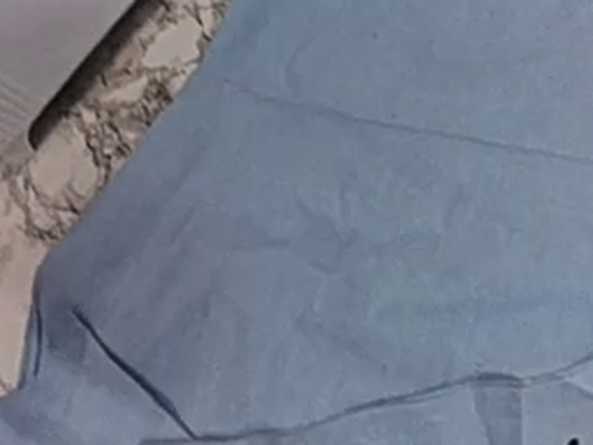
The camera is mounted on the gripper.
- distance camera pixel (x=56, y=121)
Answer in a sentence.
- The camera sees pixel (x=56, y=121) at a depth of 22.4 in.
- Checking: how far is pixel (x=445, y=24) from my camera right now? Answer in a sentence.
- From where the picture was taken, pixel (x=445, y=24) is about 14.2 in away.
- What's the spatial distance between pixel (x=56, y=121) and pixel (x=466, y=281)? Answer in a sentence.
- The segment joining pixel (x=56, y=121) and pixel (x=466, y=281) has a length of 14.7 in.
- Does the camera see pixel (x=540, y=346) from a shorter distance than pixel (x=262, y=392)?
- Yes
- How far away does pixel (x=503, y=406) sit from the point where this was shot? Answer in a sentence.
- From the viewpoint of this photo, pixel (x=503, y=406) is 10.7 in away.
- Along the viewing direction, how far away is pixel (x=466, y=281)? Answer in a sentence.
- In this image, the depth of pixel (x=466, y=281) is roughly 11.8 in.
